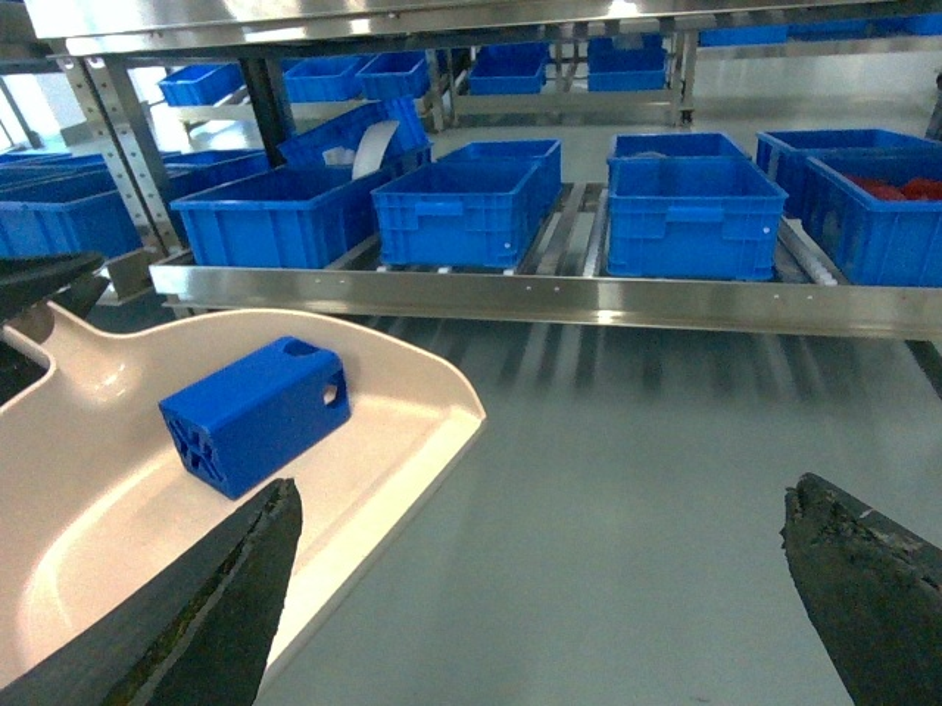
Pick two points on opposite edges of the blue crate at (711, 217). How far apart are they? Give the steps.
Real size ≈ 30.3 cm
Opposite edges: (612, 215), (779, 220)
Size in pixels = √((779 − 612)² + (220 − 215)²) = 167 px
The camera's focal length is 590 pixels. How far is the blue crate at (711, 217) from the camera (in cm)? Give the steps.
Distance = focal length × real size ÷ size in pixels = 590 × 30.3 ÷ 167 = 107.0 cm
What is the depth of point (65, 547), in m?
0.269
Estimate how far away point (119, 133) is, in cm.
131.9
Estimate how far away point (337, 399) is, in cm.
33.5
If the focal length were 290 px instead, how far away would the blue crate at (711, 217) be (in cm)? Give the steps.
Distance = focal length × real size ÷ size in pixels = 290 × 30.3 ÷ 167 = 52.6 cm
